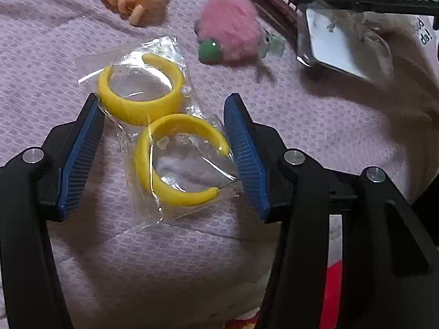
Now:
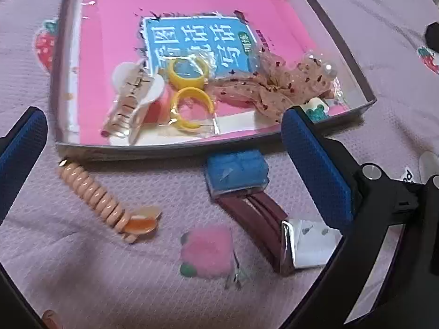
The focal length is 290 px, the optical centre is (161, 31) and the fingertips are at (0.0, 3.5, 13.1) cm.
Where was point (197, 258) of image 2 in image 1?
[218, 23]
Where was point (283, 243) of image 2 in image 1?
[298, 20]
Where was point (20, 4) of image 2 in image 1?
out of view
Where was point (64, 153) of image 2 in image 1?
out of view
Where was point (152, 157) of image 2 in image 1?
out of view
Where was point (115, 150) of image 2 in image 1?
out of view
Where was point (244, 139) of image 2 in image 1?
out of view
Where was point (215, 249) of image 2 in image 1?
[238, 9]
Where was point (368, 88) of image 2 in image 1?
out of view
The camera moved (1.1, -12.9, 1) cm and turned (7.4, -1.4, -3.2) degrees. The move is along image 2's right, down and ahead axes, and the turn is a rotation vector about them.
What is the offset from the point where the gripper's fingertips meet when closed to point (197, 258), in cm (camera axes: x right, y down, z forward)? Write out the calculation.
Same point in image 1: (218, 23)
Lens distortion: too large to triangulate
Depth by eye ≈ 14.4 cm
Right of the camera ≈ 2.3 cm
Down from the camera ≈ 14.8 cm
From the fingertips = (right, down, depth) − fingertips = (2.3, 14.8, 14.4) − (0.0, 3.5, 13.1) = (2.3, 11.3, 1.3) cm
Would the fingertips close on that exact spot? no
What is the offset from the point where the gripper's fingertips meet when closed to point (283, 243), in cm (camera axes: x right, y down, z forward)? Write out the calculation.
Same point in image 1: (298, 20)
Lens distortion: too large to triangulate
Depth by eye ≈ 14.9 cm
Right of the camera ≈ 8.5 cm
Down from the camera ≈ 14.8 cm
From the fingertips = (right, down, depth) − fingertips = (8.5, 14.8, 14.9) − (0.0, 3.5, 13.1) = (8.5, 11.3, 1.8) cm
Would the fingertips close on that exact spot? no
